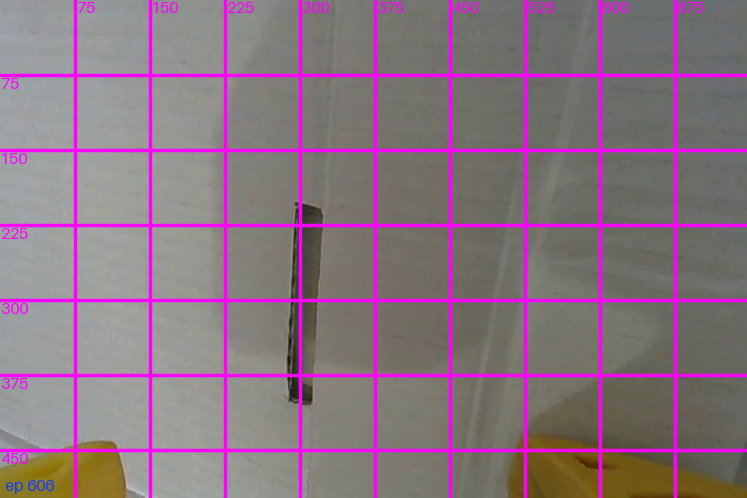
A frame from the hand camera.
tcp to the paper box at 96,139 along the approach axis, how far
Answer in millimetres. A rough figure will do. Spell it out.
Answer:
Forty-seven millimetres
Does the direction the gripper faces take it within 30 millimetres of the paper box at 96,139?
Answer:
No
